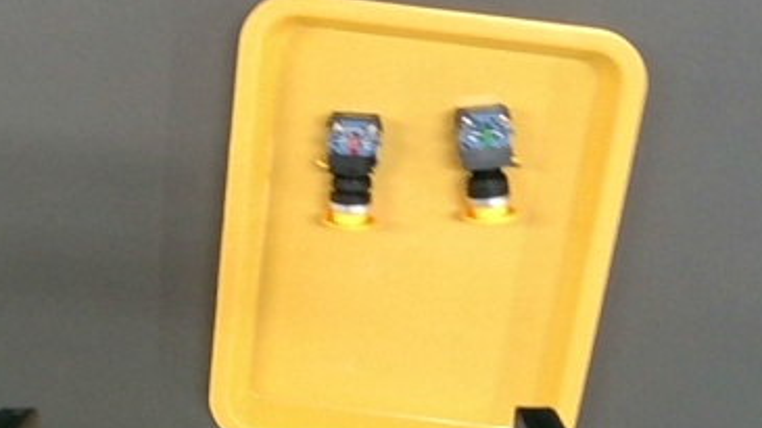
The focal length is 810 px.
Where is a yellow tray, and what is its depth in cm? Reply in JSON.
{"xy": [389, 343], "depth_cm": 60.2}
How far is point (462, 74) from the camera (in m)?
0.553
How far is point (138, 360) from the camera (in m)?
0.620
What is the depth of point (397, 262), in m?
0.587
